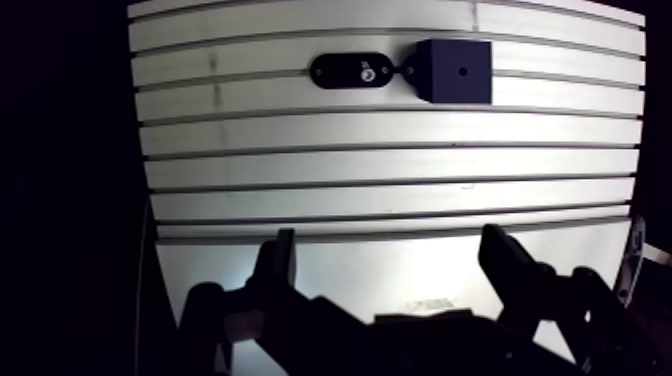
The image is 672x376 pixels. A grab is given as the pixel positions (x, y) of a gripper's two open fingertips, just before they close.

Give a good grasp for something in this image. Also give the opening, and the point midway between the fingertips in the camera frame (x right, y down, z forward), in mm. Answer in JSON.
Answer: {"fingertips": [[445, 34], [446, 107]], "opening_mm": 90, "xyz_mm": [150, -144, 426]}

